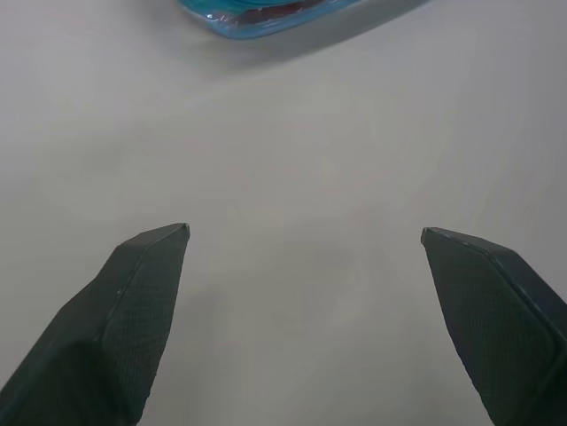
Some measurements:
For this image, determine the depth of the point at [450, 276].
8.4 cm.
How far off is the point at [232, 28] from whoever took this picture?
17.0 cm.
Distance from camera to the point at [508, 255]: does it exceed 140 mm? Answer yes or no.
No.
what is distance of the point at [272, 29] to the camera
17.1 cm.
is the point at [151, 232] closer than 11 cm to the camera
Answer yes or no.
Yes.
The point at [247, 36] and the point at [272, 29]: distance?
1.3 cm.
